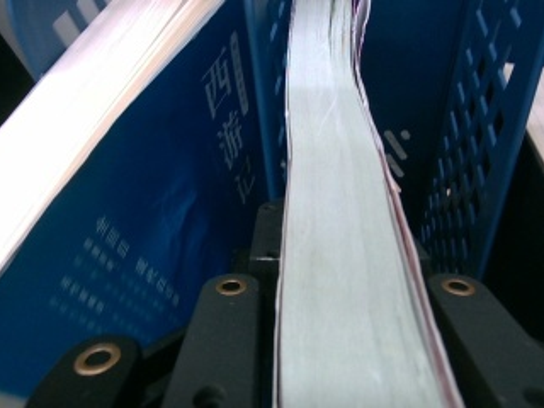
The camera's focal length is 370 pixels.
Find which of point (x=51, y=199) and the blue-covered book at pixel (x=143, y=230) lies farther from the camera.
The blue-covered book at pixel (x=143, y=230)

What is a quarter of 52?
13

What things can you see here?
There are a couple of thick books, perforated blue plastic panels and the black jaws of a gripper.

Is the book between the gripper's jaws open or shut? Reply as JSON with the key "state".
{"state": "shut"}

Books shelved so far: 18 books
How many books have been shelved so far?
18 books

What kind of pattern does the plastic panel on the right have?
A lattice of small holes

